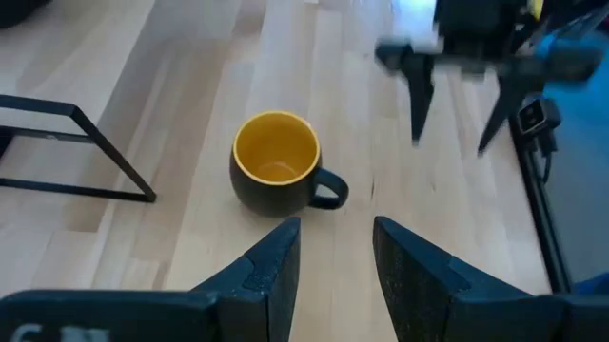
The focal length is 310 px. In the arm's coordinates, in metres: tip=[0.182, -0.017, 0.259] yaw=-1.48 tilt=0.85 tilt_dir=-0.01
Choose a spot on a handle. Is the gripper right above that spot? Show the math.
Handle: pixel (326, 180)
Spot straight below the gripper: (288, 305)
Gap right in the image ≈ 0.030 m
Gap up in the image ≈ 0.112 m
Image right, in the arm's axes = (cos(yaw), sin(yaw)) = (cos(-1.48), sin(-1.48)) = (0.091, -0.996)
Image up, in the arm's axes = (-sin(yaw), cos(yaw)) = (0.996, 0.091)
Move = gap right × image right + gap up × image up = 0.030 × (0.091, -0.996) + 0.112 × (0.996, 0.091) = (0.114, -0.020) m
New position = tip + move = (0.182, -0.017) + (0.114, -0.020) = (0.296, -0.037) m
Length of the move = √(0.114² + (-0.020)²) = 0.116 m
Lined up (within 0.02 m)? 0.116 ≥ 0.02, so no
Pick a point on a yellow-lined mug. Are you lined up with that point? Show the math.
Yellow-lined mug: pixel (278, 174)
Spot straight below the gripper: (288, 305)
Gap right in the image ≈ -0.020 m
Gap up in the image ≈ 0.142 m
Image right, in the arm's axes = (cos(yaw), sin(yaw)) = (cos(-1.48), sin(-1.48)) = (0.091, -0.996)
Image up, in the arm's axes = (-sin(yaw), cos(yaw)) = (0.996, 0.091)
Move = gap right × image right + gap up × image up = -0.020 × (0.091, -0.996) + 0.142 × (0.996, 0.091) = (0.140, 0.033) m
New position = tip + move = (0.182, -0.017) + (0.140, 0.033) = (0.322, 0.016) m
Length of the move = √(0.140² + 0.033²) = 0.144 m
Lined up (within 0.02 m)? 0.144 ≥ 0.02, so no
